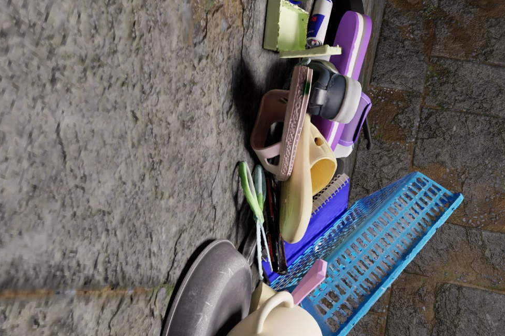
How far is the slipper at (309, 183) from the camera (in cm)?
75.8
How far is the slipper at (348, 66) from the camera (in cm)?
82.7
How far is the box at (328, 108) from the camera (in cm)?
89.8
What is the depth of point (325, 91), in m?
0.704
